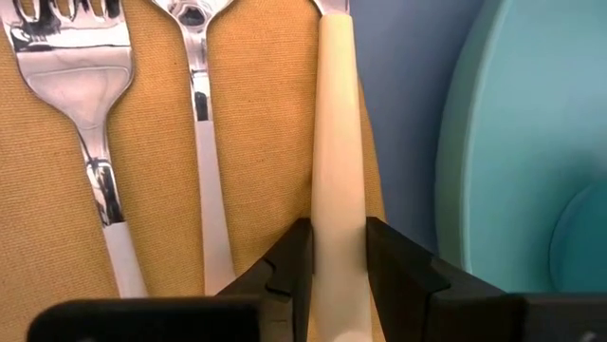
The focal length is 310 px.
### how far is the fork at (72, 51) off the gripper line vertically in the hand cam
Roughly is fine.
Up 6 cm

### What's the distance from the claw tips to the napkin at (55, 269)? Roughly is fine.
8 cm

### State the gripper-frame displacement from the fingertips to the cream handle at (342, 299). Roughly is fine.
Right 0 cm, down 2 cm and back 2 cm

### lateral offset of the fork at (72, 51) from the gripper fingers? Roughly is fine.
Left 7 cm

